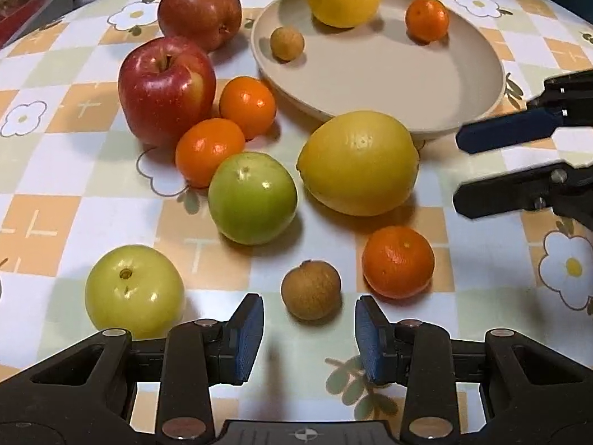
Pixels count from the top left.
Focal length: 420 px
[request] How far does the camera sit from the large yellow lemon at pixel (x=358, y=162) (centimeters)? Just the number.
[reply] 19.9
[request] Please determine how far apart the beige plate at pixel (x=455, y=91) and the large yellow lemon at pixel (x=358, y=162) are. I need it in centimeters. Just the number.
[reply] 15.3
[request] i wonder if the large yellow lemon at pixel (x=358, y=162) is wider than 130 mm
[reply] no
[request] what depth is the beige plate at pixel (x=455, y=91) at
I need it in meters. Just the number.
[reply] 0.303
